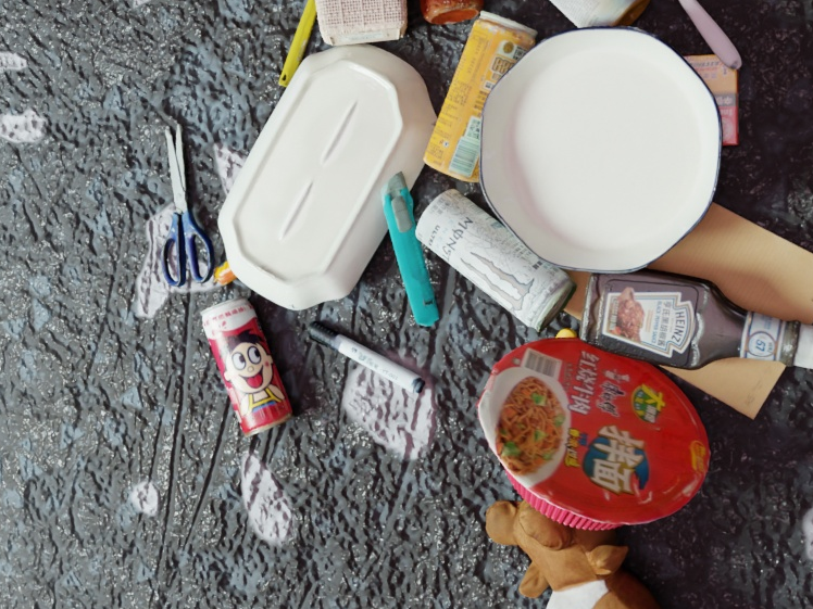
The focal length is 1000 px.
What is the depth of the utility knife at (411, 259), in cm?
93.4
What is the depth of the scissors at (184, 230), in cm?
102.6
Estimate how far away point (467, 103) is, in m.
0.869
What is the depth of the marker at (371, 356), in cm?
97.4
